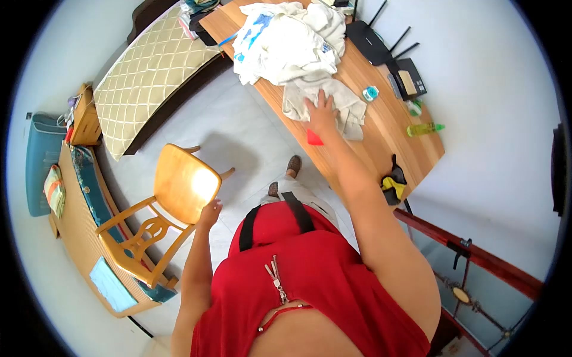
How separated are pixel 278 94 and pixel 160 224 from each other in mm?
938

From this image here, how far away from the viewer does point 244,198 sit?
4.678 feet

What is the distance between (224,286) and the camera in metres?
0.245

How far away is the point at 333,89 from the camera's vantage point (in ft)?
1.888

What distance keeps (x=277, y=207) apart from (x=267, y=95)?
39.0 centimetres

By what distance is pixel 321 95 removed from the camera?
1.866ft

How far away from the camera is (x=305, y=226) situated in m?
0.366

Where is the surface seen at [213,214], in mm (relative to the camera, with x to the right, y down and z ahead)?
(-251, 157, 583)

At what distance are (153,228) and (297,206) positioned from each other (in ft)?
2.931

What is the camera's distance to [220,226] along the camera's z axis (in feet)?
4.443

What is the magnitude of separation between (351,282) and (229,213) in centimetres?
133.5

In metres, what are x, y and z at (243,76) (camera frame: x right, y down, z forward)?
(-0.154, -0.333, 0.589)

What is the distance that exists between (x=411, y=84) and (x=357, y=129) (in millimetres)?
322

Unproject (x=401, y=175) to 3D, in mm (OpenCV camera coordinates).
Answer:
(461, 27, 631)

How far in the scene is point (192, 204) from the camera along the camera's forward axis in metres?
0.957

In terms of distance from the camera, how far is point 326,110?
551 millimetres

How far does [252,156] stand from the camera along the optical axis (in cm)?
134.7

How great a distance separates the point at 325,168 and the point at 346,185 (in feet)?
0.818
